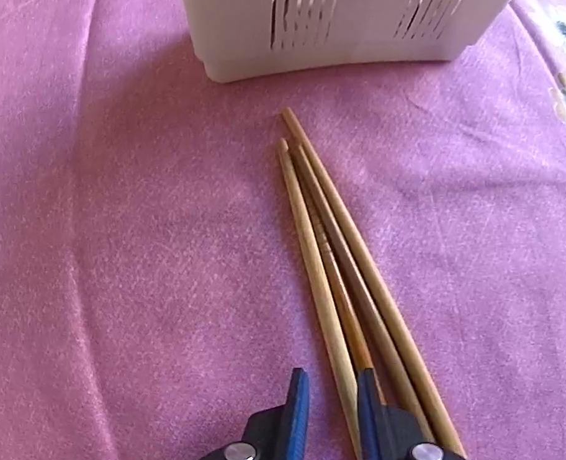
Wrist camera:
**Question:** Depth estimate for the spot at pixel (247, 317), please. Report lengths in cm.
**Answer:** It's 13.8 cm away.

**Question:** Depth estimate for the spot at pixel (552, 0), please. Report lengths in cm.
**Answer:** It's 20.7 cm away.

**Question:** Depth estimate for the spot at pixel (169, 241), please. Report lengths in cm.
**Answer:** It's 14.5 cm away.

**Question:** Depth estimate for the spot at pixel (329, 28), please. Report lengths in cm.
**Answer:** It's 14.0 cm away.

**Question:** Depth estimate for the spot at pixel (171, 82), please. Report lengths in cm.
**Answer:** It's 16.5 cm away.

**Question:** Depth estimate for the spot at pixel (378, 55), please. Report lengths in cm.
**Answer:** It's 16.4 cm away.

